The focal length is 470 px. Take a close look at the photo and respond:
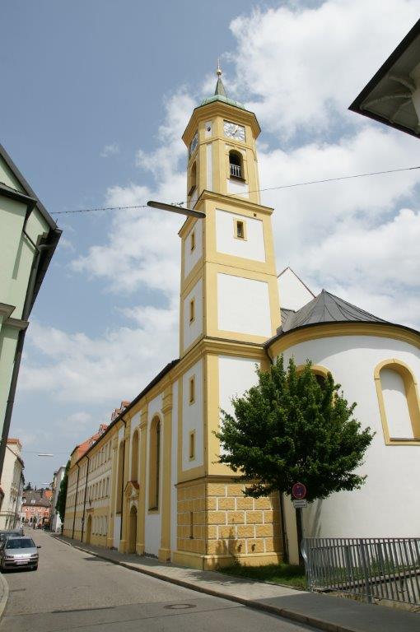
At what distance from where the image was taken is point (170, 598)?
38.0 ft

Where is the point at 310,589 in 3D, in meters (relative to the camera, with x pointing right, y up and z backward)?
(2.43, -6.60, -11.28)

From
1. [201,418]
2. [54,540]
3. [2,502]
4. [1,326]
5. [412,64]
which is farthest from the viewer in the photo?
[2,502]

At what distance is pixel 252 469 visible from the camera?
45.8ft

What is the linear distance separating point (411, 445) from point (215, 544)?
7.75 metres

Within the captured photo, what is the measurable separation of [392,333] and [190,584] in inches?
435

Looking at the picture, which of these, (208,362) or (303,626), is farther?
(208,362)

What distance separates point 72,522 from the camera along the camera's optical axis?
61.5 meters

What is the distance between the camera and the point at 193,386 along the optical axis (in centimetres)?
2116

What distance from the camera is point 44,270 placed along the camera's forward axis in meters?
15.7

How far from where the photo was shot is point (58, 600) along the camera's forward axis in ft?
39.5

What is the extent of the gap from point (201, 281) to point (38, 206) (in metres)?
9.53

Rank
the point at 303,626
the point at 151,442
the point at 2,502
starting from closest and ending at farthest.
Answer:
1. the point at 303,626
2. the point at 151,442
3. the point at 2,502

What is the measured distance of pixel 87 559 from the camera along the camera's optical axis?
87.6 ft

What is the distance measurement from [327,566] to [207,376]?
31.1ft

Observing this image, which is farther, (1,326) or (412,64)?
(1,326)

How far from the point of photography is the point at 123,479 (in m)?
33.9

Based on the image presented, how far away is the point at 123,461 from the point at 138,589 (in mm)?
21550

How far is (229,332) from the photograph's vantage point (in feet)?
68.3

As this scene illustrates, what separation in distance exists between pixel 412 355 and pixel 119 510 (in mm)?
25009

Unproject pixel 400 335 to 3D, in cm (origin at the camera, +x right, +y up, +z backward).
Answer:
(722, -73, -1773)

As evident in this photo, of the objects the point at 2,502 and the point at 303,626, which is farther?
the point at 2,502

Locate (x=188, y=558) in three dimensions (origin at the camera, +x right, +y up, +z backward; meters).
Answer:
(-0.86, -9.55, -18.44)
